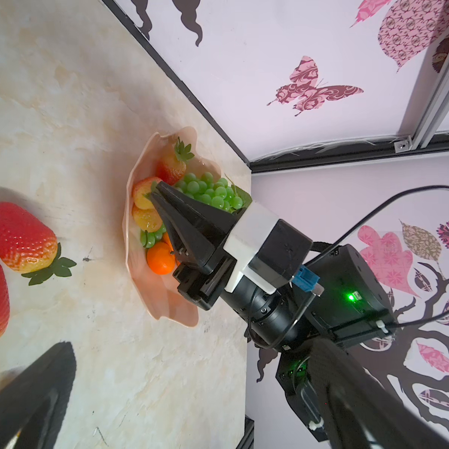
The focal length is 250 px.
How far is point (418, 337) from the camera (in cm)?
60.8
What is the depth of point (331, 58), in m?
0.464
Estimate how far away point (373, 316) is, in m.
0.213
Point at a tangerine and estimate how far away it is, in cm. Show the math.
Position in the image: (161, 259)
Opposite edges: (155, 243), (166, 274)
Size in the image = sqrt((166 - 155)**2 + (274 - 243)**2) = 33 px
Physical size ~ 4.2 cm
Distance = focal length * physical size / size in the image = 250 * 4.2 / 33 = 31.8 cm
